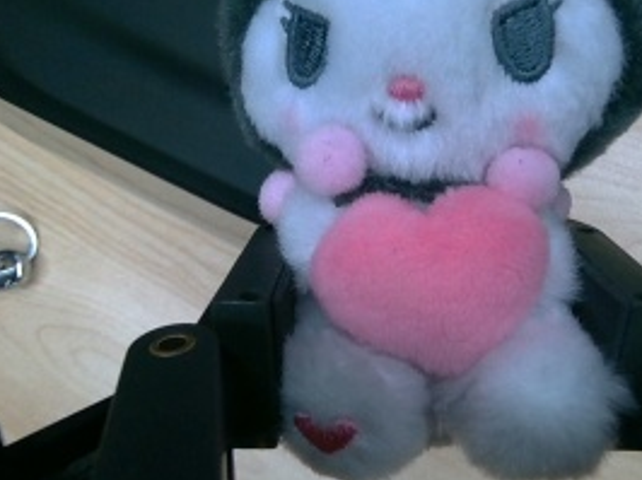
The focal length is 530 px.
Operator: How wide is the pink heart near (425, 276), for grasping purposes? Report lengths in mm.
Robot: 30
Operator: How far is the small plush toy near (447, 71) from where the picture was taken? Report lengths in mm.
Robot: 72
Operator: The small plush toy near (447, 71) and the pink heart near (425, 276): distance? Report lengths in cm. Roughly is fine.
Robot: 3
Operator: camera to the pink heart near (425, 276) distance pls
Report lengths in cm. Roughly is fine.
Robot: 7
